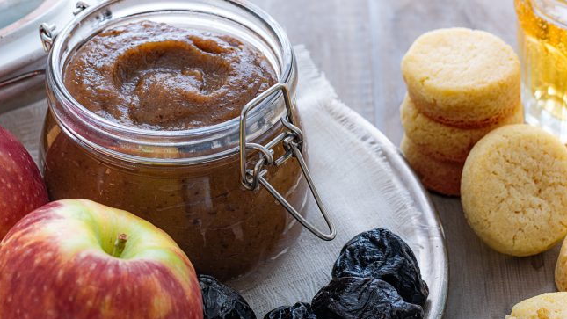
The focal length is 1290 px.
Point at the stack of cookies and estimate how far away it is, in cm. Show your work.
Position in the image: (454, 100)
Opposite edges: (425, 184), (481, 32)
Apparent span = √((481 − 425)² + (184 − 32)²) = 162 px
Actual span ≈ 6.7 cm
Depth = focal length × actual span ÷ apparent span = 1290 × 6.7 ÷ 162 = 53.4 cm
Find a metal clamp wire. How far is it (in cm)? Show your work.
Position in the image: (267, 158)
Opposite edges: (253, 98), (323, 239)
Apparent span = √((323 − 253)² + (239 − 98)²) = 157 px
Actual span ≈ 5.6 cm
Depth = focal length × actual span ÷ apparent span = 1290 × 5.6 ÷ 157 = 46.0 cm
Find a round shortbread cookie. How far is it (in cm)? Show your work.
Position in the image: (521, 190)
Opposite edges: (512, 125), (530, 254)
Apparent span = √((530 − 512)² + (254 − 125)²) = 130 px
Actual span ≈ 5.2 cm
Depth = focal length × actual span ÷ apparent span = 1290 × 5.2 ÷ 130 = 51.6 cm
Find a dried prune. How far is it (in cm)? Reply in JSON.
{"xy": [366, 313], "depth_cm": 45.4}
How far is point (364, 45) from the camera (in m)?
0.649
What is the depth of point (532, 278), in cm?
51.8
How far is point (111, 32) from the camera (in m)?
0.496
